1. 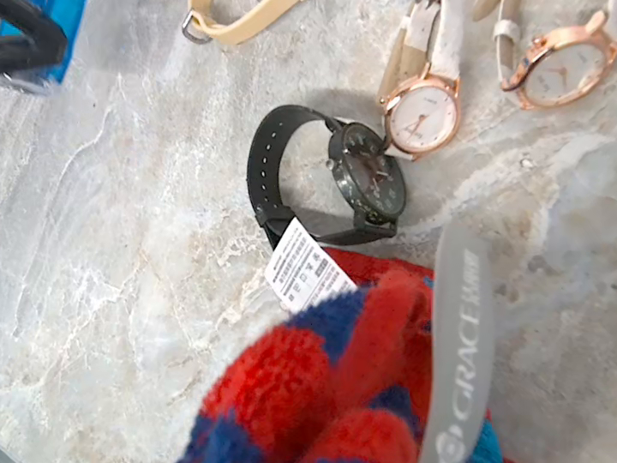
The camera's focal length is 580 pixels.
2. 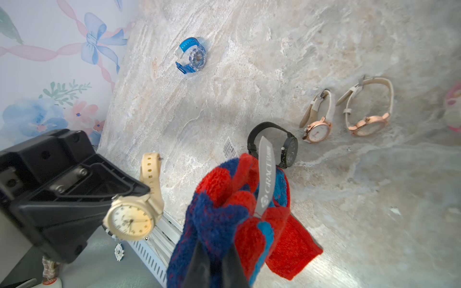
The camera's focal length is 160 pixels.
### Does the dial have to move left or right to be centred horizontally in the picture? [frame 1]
left

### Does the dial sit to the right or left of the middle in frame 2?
left

